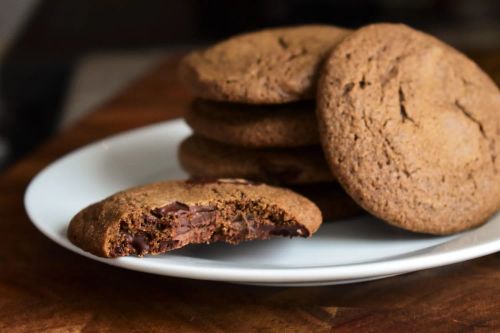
Q: Can you tell whether the stack of cookie at (263, 112) is broader than 30 millimeters? Reply YES or NO.
A: YES
Q: How far off is the stack of cookie at (263, 112) from whoever took this picture?
A: 406 millimeters
Q: longest dimension the cookie at (190, 217)
A: 73 millimeters
